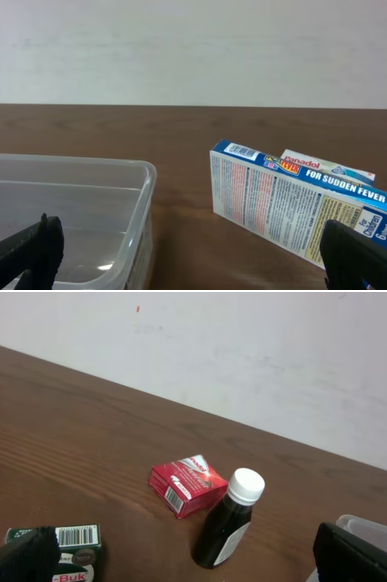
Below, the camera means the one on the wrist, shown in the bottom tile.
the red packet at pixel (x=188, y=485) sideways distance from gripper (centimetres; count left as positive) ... -1
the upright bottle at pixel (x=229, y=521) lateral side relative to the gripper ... right
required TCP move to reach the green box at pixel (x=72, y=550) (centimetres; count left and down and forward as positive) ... [8, 9, 7]
